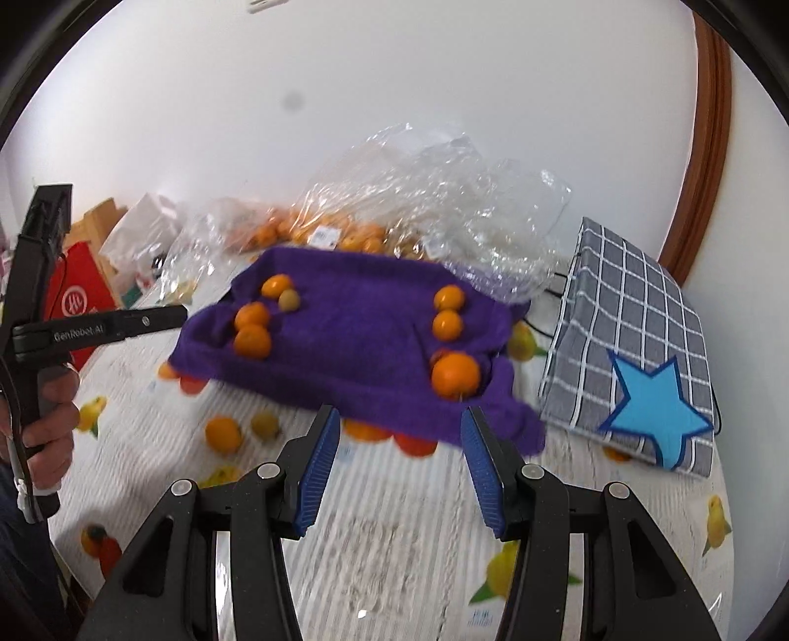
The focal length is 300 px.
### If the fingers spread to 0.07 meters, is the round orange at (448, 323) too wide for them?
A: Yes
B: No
B

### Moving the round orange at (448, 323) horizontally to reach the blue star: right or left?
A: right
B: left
A

